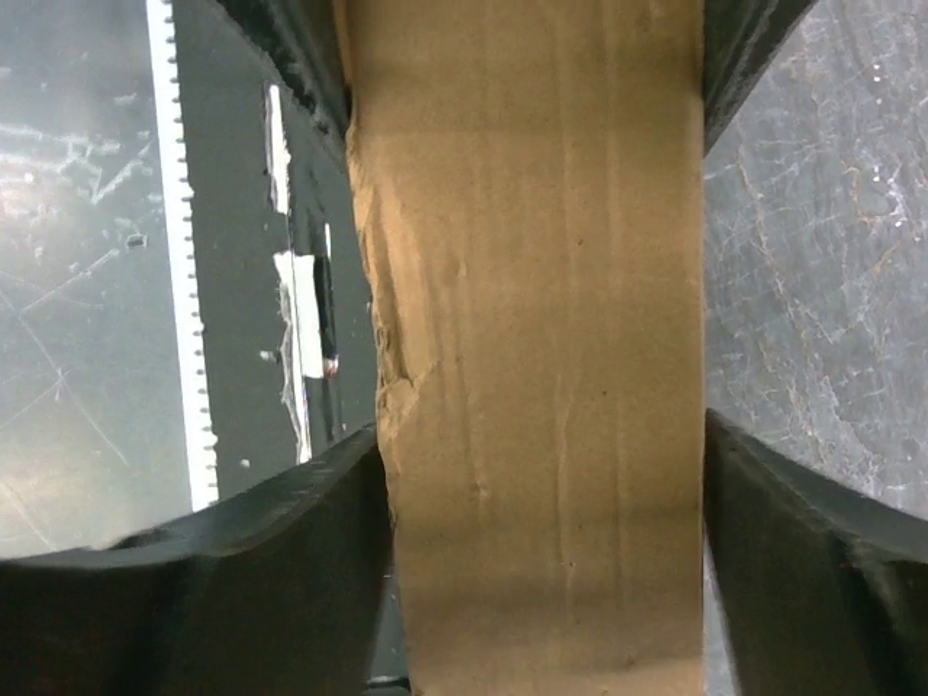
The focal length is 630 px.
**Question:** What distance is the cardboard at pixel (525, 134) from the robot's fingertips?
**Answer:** roughly 6.9 centimeters

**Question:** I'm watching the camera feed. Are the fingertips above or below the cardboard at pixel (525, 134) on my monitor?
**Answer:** below

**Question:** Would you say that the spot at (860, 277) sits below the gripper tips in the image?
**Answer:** no

